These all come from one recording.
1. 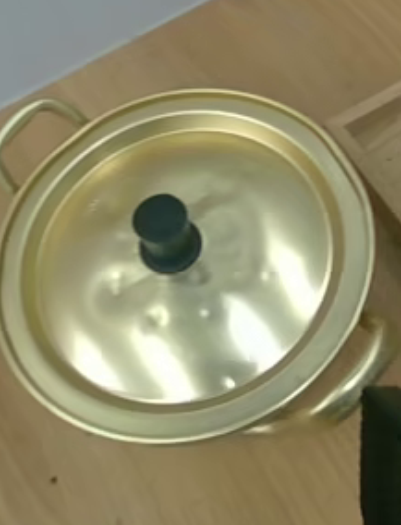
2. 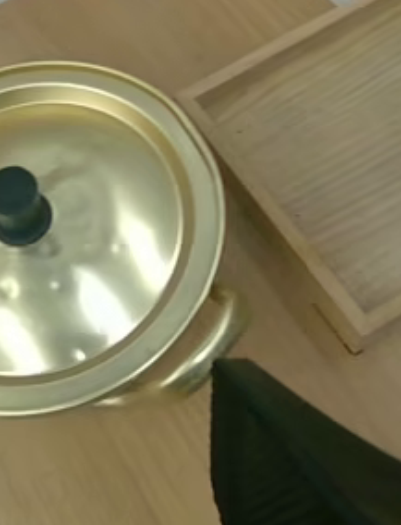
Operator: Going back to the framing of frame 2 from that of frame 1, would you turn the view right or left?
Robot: right
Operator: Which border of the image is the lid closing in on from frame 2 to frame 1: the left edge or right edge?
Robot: right edge
